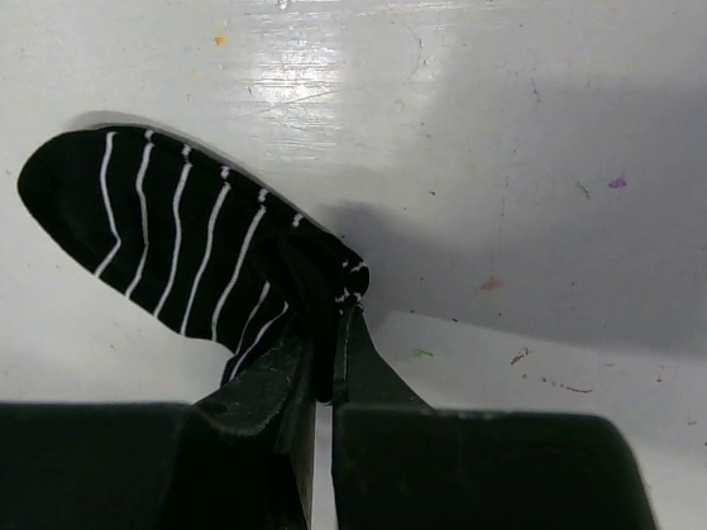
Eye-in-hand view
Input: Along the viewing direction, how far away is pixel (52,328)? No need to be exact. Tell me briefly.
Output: It's about 0.26 meters away.
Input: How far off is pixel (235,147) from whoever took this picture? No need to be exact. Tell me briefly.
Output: The camera is 0.14 meters from pixel (235,147).
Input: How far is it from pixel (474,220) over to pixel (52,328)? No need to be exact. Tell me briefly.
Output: That's roughly 0.24 meters.
